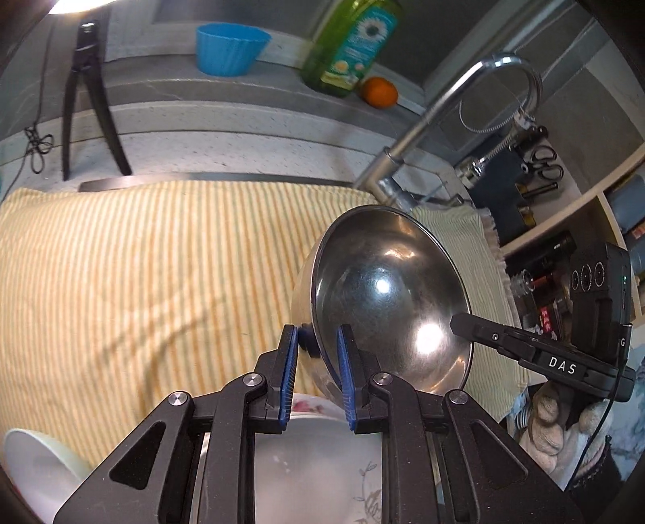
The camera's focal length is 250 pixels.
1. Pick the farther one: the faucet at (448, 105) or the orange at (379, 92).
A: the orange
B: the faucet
A
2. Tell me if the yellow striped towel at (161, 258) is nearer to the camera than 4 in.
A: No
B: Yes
A
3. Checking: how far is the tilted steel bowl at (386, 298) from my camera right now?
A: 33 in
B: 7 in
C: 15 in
B
